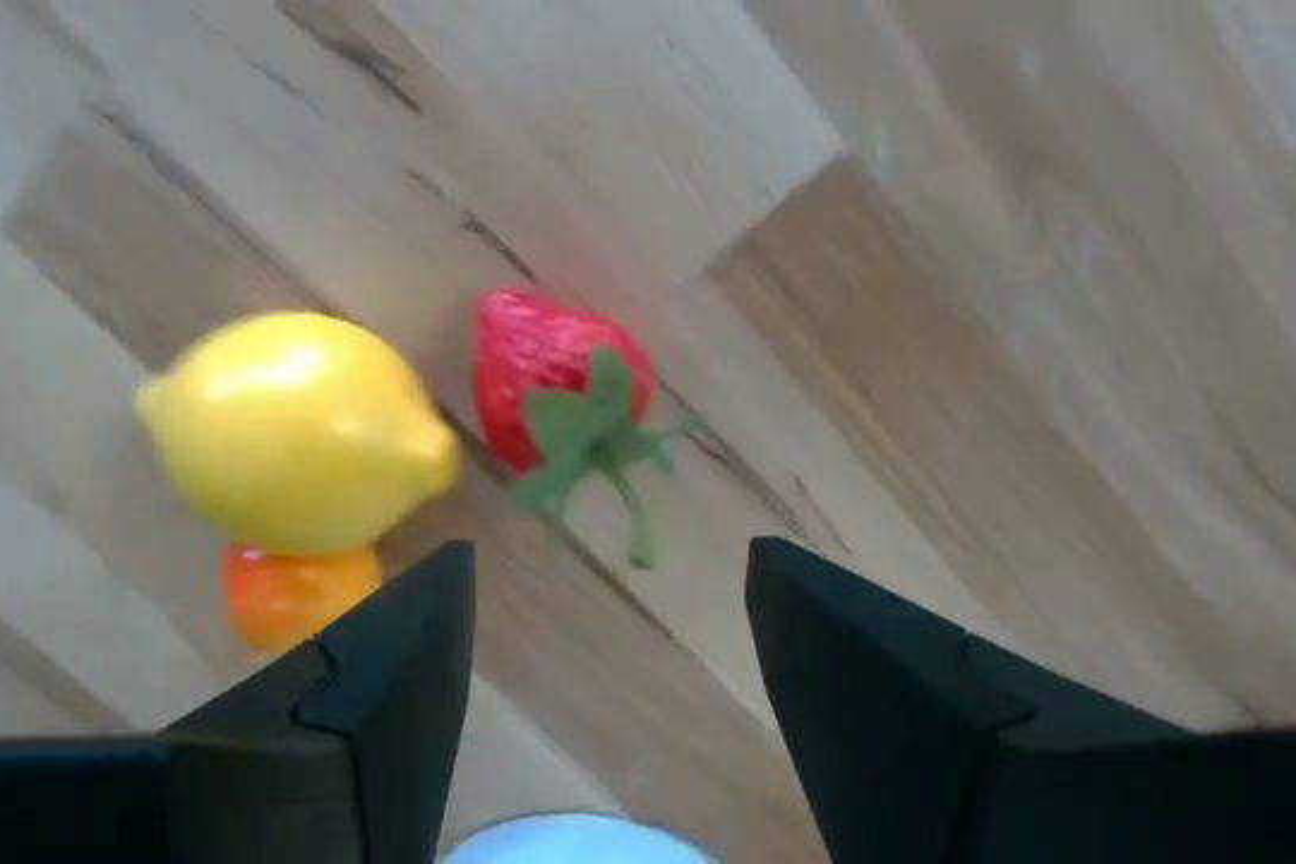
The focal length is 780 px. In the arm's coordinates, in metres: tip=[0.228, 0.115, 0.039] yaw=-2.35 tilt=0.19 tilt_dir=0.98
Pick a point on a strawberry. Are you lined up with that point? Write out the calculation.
Strawberry: pixel (555, 382)
Where the gripper would land: (655, 433)
Offset right in the image ~ -0.015 m
Offset up in the image ~ 0.019 m
Image right, in the arm's axes = (cos(yaw), sin(yaw)) = (cos(-2.35), sin(-2.35)) = (-0.703, -0.711)
Image up, in the arm's axes = (-sin(yaw), cos(yaw)) = (0.711, -0.703)
Move = offset right * image right + offset up * image up = -0.015 * (-0.703, -0.711) + 0.019 * (0.711, -0.703) = (0.024, -0.003) m
Target = tip + move = (0.228, 0.115) + (0.024, -0.003) = (0.252, 0.112) m
Distance to move = sqrt(0.024**2 + (-0.003)**2) = 0.024 m
Lined up (within 0.02 m)? 0.024 >= 0.02, so no
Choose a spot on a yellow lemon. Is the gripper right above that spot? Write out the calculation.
Yellow lemon: pixel (298, 433)
Where the gripper would land: (655, 433)
Offset right in the image ~ -0.056 m
Offset up in the image ~ 0.010 m
Image right, in the arm's axes = (cos(yaw), sin(yaw)) = (cos(-2.35), sin(-2.35)) = (-0.703, -0.711)
Image up, in the arm's axes = (-sin(yaw), cos(yaw)) = (0.711, -0.703)
Move = offset right * image right + offset up * image up = -0.056 * (-0.703, -0.711) + 0.010 * (0.711, -0.703) = (0.046, 0.033) m
Target = tip + move = (0.228, 0.115) + (0.046, 0.033) = (0.274, 0.148) m
Distance to move = sqrt(0.046**2 + 0.033**2) = 0.057 m
Lined up (within 0.02 m)? 0.057 >= 0.02, so no
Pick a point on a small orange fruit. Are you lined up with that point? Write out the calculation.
Small orange fruit: pixel (301, 591)
Where the gripper would land: (655, 433)
Offset right in the image ~ -0.064 m
Offset up in the image ~ -0.026 m
Image right, in the arm's axes = (cos(yaw), sin(yaw)) = (cos(-2.35), sin(-2.35)) = (-0.703, -0.711)
Image up, in the arm's axes = (-sin(yaw), cos(yaw)) = (0.711, -0.703)
Move = offset right * image right + offset up * image up = -0.064 * (-0.703, -0.711) + (-0.026) * (0.711, -0.703) = (0.027, 0.064) m
Target = tip + move = (0.228, 0.115) + (0.027, 0.064) = (0.255, 0.179) m
Distance to move = sqrt(0.027**2 + 0.064**2) = 0.069 m
Lined up (within 0.02 m)? 0.069 >= 0.02, so no
